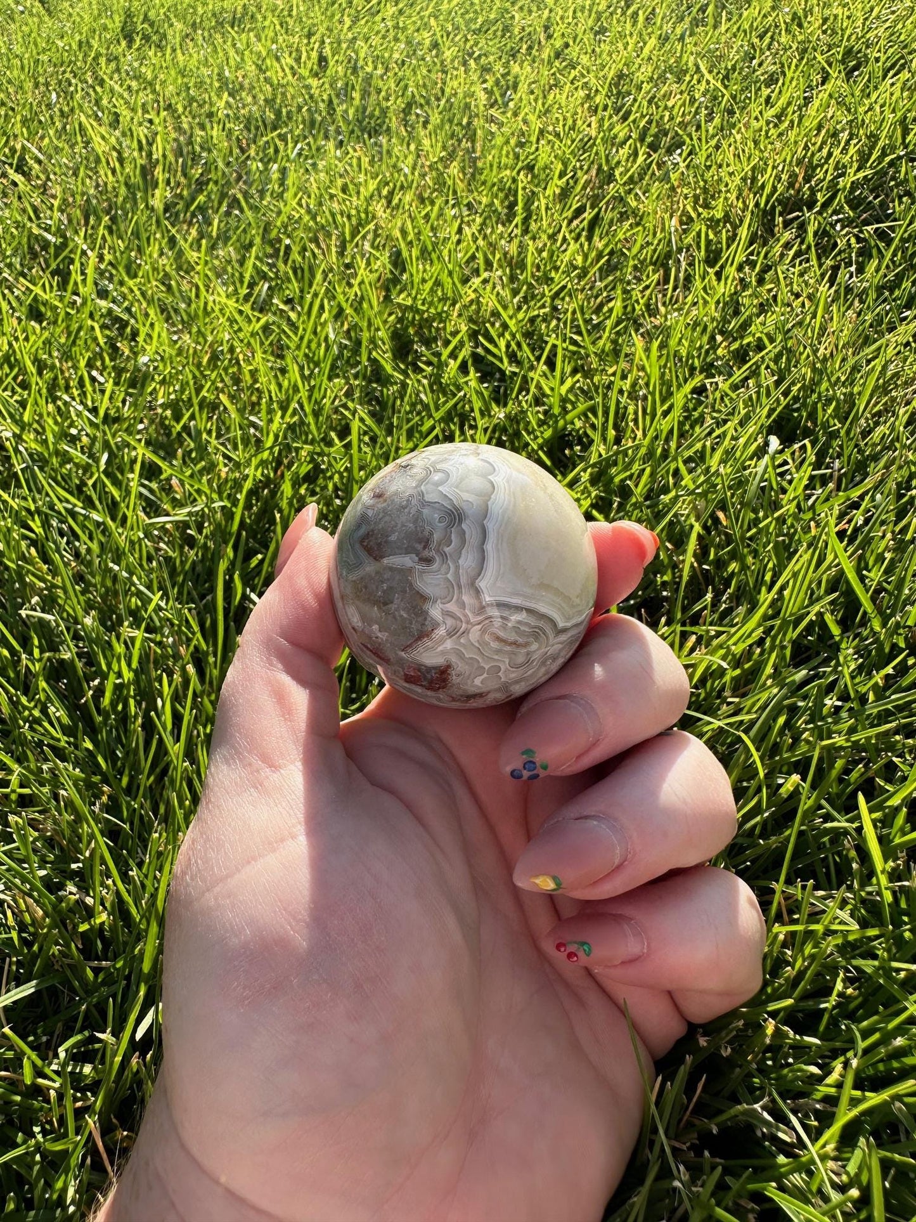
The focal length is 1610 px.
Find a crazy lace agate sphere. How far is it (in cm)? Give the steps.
Position in the image: (463, 574)
Endpoints: (336, 535), (590, 616)
Span in the image = √((590 − 336)² + (616 − 535)²) = 267 px
Actual span ≈ 5.0 cm
Depth = focal length × actual span ÷ span in the image = 1610 × 5.0 ÷ 267 = 30.1 cm
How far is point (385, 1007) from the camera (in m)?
0.295
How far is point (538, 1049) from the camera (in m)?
0.308
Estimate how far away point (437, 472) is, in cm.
30.5
